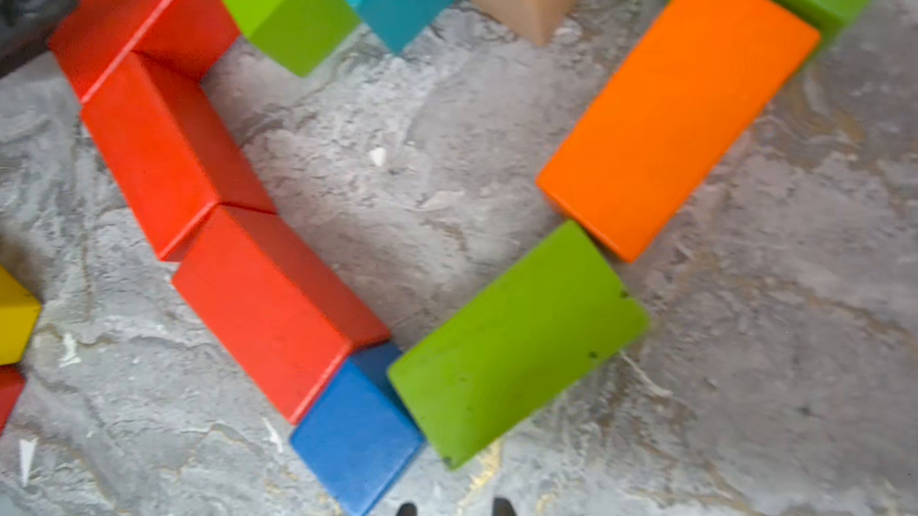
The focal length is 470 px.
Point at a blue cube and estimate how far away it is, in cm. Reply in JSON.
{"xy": [355, 430], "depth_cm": 13.0}
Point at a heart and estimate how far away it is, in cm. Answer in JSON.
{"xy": [678, 110], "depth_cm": 10.7}
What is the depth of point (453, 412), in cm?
12.2
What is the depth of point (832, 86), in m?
0.123
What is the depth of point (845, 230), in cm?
12.1
